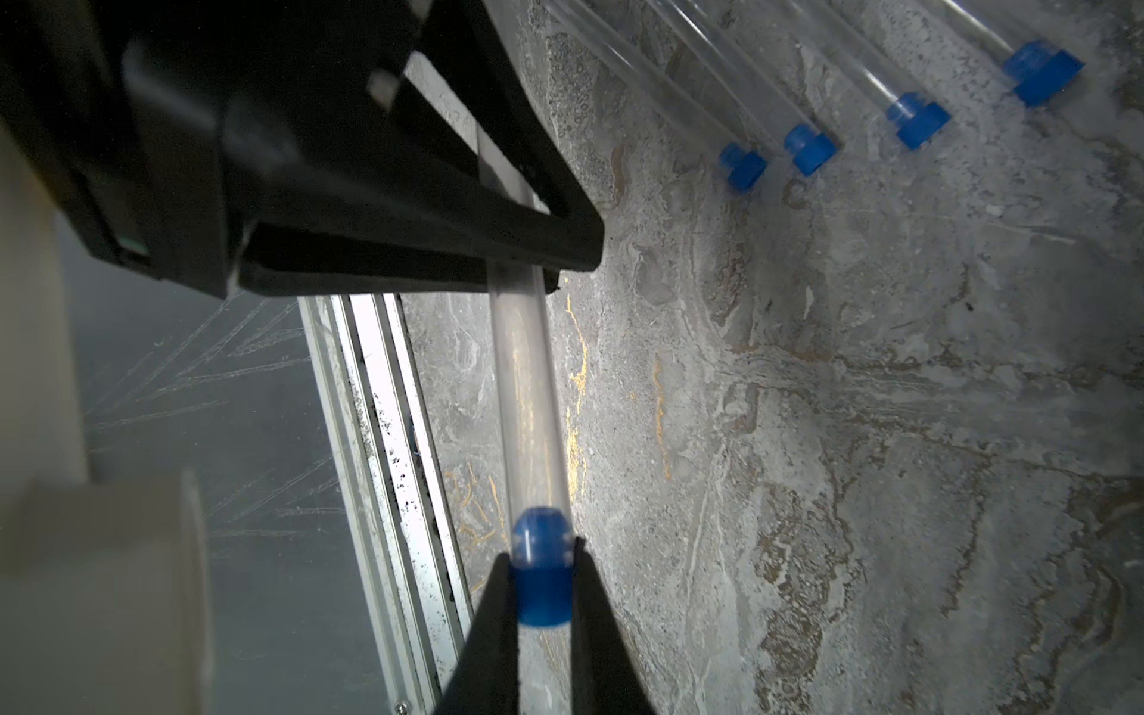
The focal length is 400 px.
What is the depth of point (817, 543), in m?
0.206
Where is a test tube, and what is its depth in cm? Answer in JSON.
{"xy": [745, 75], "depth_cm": 20.5}
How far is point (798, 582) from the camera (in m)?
0.210
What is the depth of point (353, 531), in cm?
30.4
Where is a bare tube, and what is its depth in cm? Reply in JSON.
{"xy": [895, 93], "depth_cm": 18.6}
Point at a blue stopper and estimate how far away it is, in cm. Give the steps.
Location: (740, 159)
Edges: (721, 152), (756, 180)
Size in pixels = √((756 − 721)² + (180 − 152)²) = 45 px
True size ≈ 2.2 cm
Depth = focal length × true size ÷ size in pixels = 400 × 2.2 ÷ 45 = 19.6 cm
